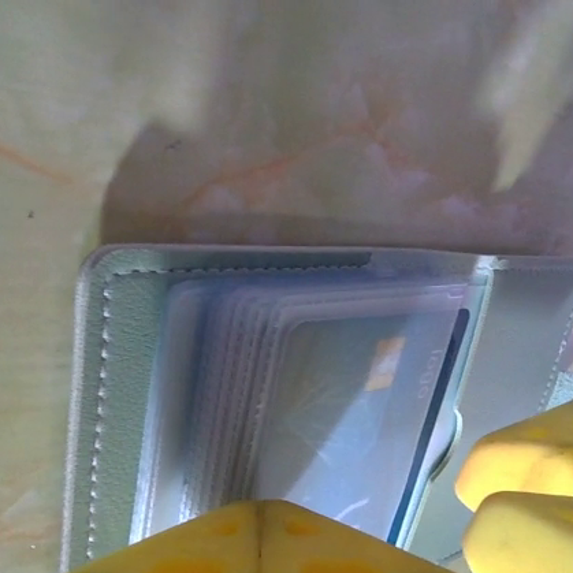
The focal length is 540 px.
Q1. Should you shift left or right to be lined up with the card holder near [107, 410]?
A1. left

